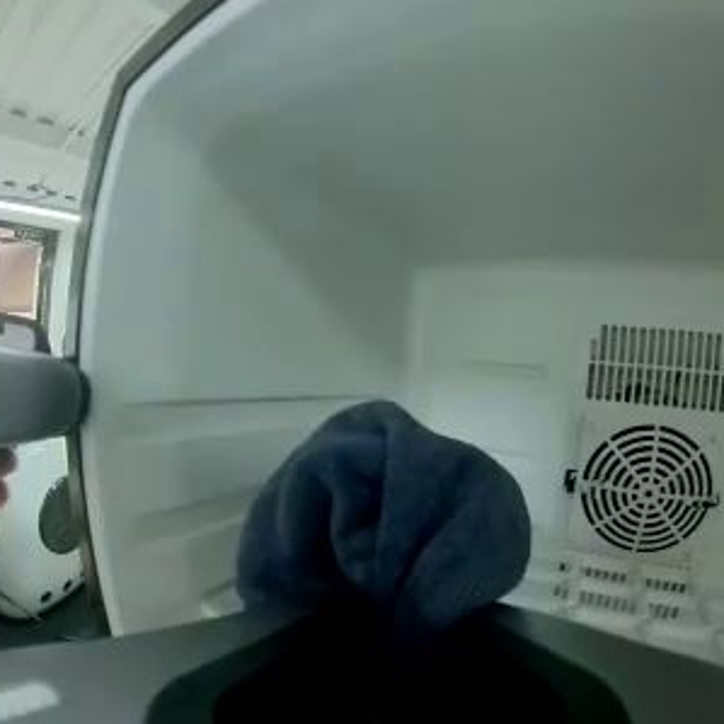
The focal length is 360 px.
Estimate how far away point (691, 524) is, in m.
0.18
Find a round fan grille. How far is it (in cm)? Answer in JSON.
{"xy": [645, 487], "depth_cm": 19.3}
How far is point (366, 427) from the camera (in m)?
0.11
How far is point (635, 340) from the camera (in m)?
0.20
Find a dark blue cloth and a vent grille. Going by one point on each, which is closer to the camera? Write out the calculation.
Dark blue cloth: at (403, 519), depth ≈ 9.6 cm
Vent grille: at (662, 366), depth ≈ 19.6 cm
Compare the depths: 9.6 < 19.6
Answer: dark blue cloth
